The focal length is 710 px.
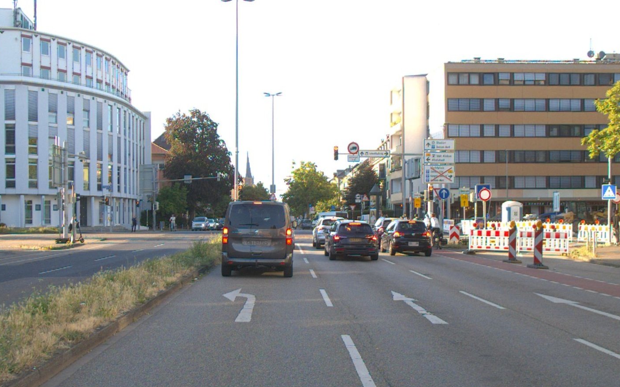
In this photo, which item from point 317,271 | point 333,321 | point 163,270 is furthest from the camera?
point 317,271

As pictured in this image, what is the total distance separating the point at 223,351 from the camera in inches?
315

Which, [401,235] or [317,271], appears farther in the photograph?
[401,235]

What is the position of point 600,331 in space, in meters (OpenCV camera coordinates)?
(3.99, 1.81, 9.93)

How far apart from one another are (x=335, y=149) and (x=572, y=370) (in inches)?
1456

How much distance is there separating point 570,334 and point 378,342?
2.80 m

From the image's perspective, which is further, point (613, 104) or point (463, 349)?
point (613, 104)

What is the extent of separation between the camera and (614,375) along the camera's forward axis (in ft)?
23.6

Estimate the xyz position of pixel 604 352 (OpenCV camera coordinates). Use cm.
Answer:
(339, 175, 829)

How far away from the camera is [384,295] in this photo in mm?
14217

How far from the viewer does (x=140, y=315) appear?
1063cm

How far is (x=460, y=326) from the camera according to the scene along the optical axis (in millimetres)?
10191

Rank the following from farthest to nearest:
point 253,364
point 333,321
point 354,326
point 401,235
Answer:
point 401,235
point 333,321
point 354,326
point 253,364

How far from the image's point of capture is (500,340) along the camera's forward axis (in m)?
9.17

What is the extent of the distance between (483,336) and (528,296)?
544cm

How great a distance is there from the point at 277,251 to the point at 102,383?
1126 cm

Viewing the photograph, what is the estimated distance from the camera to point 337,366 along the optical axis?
730cm

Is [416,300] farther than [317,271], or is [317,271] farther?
[317,271]

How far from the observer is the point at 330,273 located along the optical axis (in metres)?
19.7

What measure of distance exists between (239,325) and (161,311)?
202 centimetres

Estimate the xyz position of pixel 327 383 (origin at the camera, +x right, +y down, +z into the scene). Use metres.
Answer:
(0.16, 1.69, 6.61)

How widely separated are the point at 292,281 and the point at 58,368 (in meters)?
10.4

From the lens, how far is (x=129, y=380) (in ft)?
21.4
